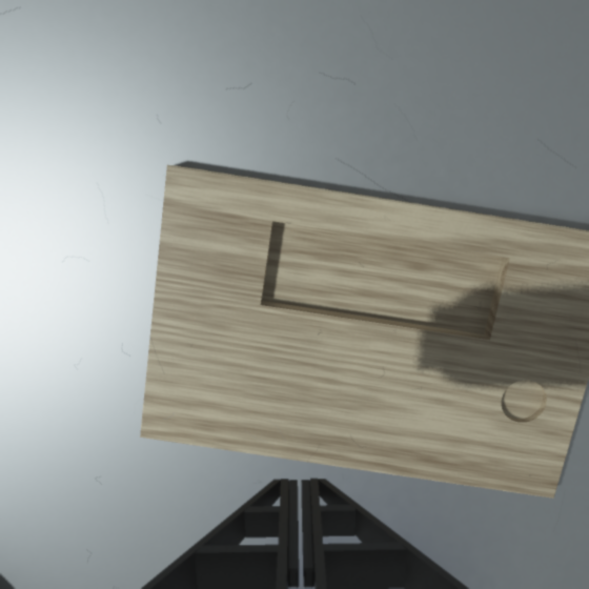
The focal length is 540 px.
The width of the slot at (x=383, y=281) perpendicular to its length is 30 mm.
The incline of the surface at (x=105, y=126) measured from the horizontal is 0°.
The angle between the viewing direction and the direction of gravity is 13°.
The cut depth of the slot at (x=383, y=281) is 7 mm.
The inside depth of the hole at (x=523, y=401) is 3 mm.
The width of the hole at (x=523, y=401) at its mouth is 17 mm.
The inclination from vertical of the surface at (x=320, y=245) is 90°.
